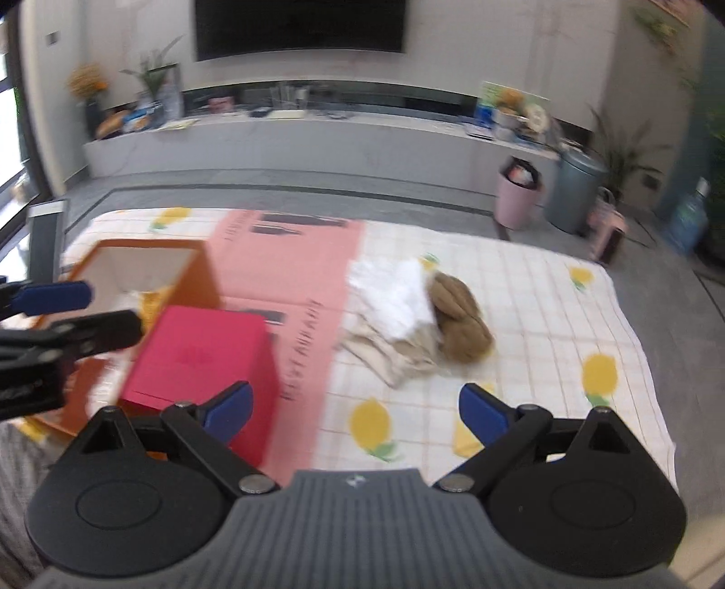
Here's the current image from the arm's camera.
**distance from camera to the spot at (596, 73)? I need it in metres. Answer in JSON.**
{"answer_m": 1.176}

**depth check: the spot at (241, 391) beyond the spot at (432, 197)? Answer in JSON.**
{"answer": false}

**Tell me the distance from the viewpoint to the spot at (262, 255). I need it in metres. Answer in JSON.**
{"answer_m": 0.555}

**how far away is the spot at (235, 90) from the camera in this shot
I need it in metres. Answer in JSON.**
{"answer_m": 1.634}

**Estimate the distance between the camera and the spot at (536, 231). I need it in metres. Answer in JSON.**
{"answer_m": 1.436}

